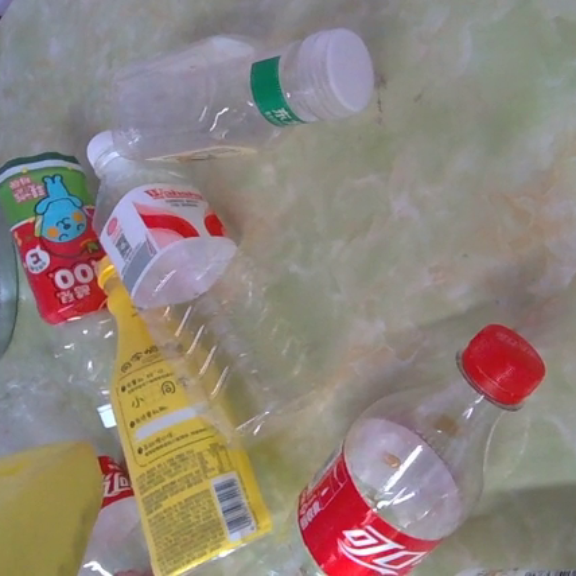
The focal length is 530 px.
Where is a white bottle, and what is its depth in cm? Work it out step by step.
Pixel: (216, 98)
Edge pixels: (233, 38), (251, 150)
Span in the image = √((251 − 233)² + (150 − 38)²) = 113 px
Actual span ≈ 5.8 cm
Depth = focal length × actual span ÷ span in the image = 530 × 5.8 ÷ 113 = 27.2 cm
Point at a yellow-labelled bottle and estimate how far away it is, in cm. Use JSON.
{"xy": [203, 509], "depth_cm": 27.6}
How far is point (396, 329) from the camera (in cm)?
27.5
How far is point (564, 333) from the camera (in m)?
0.226
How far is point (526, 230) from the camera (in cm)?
23.3
